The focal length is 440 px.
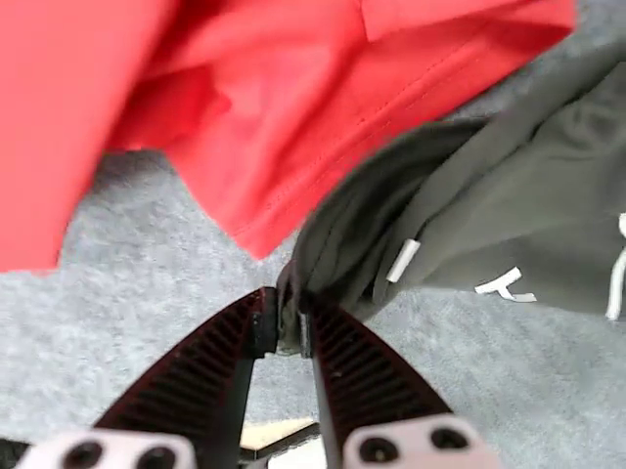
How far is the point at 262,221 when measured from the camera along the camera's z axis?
173mm

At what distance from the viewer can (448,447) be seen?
74 mm

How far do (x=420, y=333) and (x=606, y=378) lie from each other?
0.120 metres

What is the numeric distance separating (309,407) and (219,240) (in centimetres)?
11.8

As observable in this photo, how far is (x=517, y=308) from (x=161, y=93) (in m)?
0.188

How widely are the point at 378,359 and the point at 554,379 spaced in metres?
0.203

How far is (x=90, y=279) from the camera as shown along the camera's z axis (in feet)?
0.668

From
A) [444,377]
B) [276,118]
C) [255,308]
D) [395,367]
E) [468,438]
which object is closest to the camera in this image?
[468,438]

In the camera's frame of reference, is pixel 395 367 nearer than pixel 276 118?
Yes

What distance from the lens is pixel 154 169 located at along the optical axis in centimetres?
17.7

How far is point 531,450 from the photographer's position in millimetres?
281

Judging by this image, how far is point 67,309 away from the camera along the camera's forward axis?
0.212m

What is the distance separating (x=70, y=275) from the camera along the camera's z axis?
0.203 metres

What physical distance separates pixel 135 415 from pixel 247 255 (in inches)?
4.68

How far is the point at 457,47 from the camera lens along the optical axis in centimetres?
13.8

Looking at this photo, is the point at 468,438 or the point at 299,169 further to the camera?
the point at 299,169

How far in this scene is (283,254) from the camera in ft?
0.649

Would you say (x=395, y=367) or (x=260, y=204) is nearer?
(x=395, y=367)

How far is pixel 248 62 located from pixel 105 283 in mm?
124

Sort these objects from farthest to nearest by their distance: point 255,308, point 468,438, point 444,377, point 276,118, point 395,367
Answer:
point 444,377, point 276,118, point 255,308, point 395,367, point 468,438

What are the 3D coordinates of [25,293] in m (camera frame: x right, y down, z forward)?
(-0.129, 0.030, 0.209)

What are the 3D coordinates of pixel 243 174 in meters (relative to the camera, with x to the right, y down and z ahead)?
(-0.021, -0.020, 0.161)

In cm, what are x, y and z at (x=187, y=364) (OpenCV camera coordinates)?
(-2.5, 2.9, 9.6)
